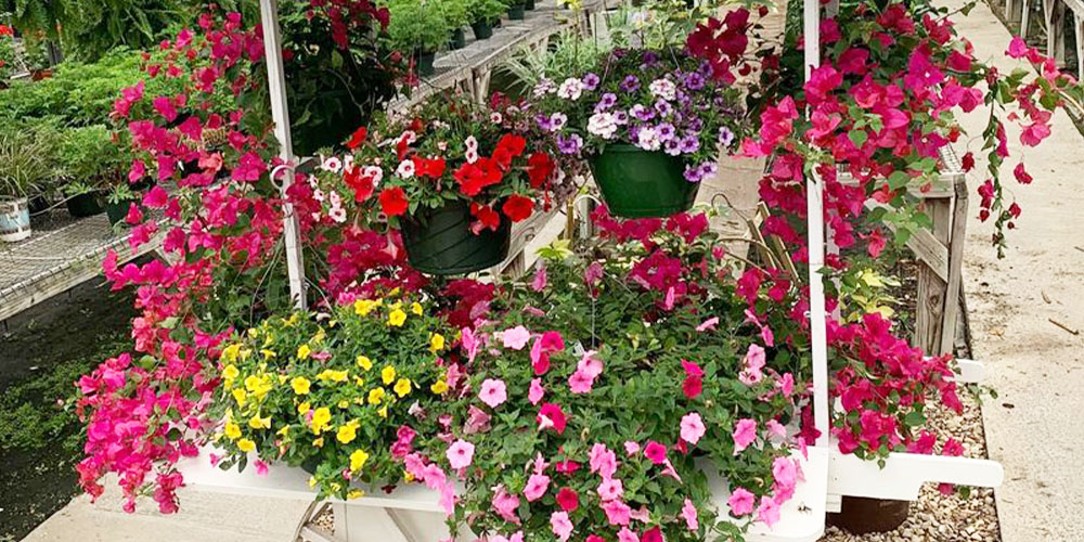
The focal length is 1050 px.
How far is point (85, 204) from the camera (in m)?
3.72
